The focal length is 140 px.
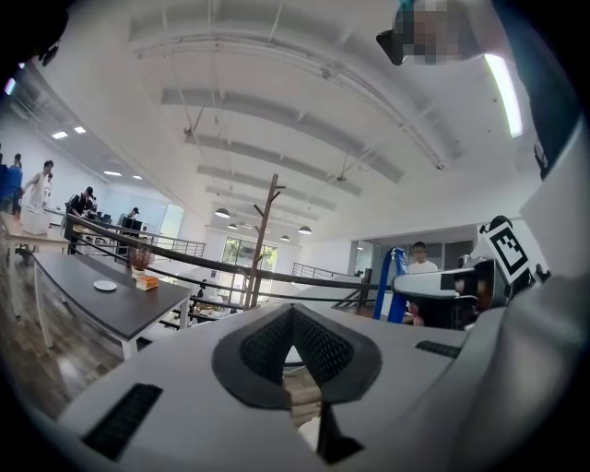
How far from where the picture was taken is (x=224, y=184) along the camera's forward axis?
520.7 centimetres

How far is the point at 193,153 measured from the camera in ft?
11.466

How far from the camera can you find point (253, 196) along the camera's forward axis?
6.017m

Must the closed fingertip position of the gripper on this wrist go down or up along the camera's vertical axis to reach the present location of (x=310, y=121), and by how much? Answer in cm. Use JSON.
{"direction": "up", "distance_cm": 229.7}

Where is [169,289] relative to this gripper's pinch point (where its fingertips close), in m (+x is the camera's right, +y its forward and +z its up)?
(-0.990, 0.734, -0.373)

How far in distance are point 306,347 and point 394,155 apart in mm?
3739

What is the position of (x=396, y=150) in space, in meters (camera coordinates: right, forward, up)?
(2.198, 2.290, 1.821)

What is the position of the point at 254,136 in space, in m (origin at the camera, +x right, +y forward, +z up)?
(-0.946, 2.933, 2.437)

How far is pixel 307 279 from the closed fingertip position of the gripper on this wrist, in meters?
1.514

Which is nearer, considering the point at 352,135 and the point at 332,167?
the point at 352,135

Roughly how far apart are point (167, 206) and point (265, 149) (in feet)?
14.520

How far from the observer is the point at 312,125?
7.653ft

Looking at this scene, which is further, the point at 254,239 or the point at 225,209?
the point at 254,239

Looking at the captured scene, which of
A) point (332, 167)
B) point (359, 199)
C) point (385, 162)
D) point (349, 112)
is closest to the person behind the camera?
point (349, 112)

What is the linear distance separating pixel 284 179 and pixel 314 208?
6.677 ft

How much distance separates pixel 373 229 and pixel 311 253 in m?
3.509

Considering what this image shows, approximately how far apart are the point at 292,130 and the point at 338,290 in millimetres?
3846

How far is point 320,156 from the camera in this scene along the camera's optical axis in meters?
3.268

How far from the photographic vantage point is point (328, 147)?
2.905 m

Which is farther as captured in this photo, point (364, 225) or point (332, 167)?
point (364, 225)

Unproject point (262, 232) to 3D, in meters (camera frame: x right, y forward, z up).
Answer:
(-0.189, 0.829, 0.020)

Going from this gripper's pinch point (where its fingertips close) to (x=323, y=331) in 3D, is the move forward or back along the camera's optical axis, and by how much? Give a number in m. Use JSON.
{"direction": "back", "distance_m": 0.036}

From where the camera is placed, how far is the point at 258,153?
3496 millimetres

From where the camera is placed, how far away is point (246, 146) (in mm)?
3365

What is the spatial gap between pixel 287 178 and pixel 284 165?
830 millimetres

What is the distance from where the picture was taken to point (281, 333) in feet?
0.287

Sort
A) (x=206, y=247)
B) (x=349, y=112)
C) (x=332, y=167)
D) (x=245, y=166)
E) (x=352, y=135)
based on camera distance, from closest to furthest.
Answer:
(x=349, y=112)
(x=352, y=135)
(x=332, y=167)
(x=245, y=166)
(x=206, y=247)
